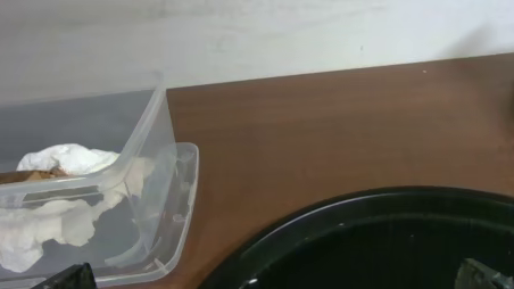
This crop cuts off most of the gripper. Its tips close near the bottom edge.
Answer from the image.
**Question:** Test item: indicate whether the shallow black tray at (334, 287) is located left or right of the gripper.
**Answer:** Right.

**Question:** What's the forward offset of the shallow black tray from the fingertips along the tool axis?
**Answer:** 0.129 meters.

**Question:** In the hand cam, gripper up or down to aim squarely at the shallow black tray?
**Answer:** Down.

